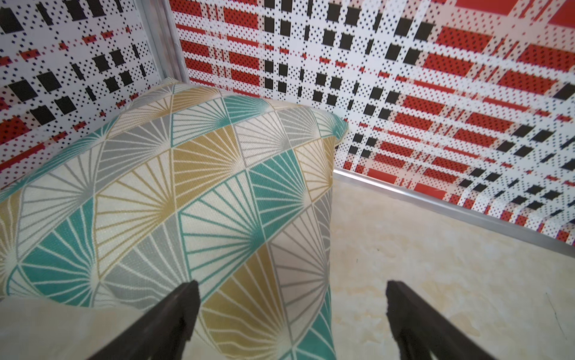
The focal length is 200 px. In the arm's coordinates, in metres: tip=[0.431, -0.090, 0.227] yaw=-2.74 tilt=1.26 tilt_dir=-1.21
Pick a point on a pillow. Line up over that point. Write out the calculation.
Pillow: at (192, 191)
Where the gripper would land: (275, 332)
Offset right in the image ≈ -0.086 m
Offset up in the image ≈ 0.093 m
Image right, in the arm's axes = (cos(yaw), sin(yaw)) = (cos(-2.74), sin(-2.74)) = (-0.920, -0.391)
Image up, in the arm's axes = (-sin(yaw), cos(yaw)) = (0.391, -0.920)
Move = offset right * image right + offset up * image up = -0.086 * (-0.920, -0.391) + 0.093 * (0.391, -0.920) = (0.115, -0.052) m
Goal = tip + move = (0.431, -0.090) + (0.115, -0.052) = (0.546, -0.142) m
Length of the move = sqrt(0.115^2 + (-0.052)^2) = 0.126 m
Lined up before moving (within 0.02 m)? 0.126 >= 0.02, so no
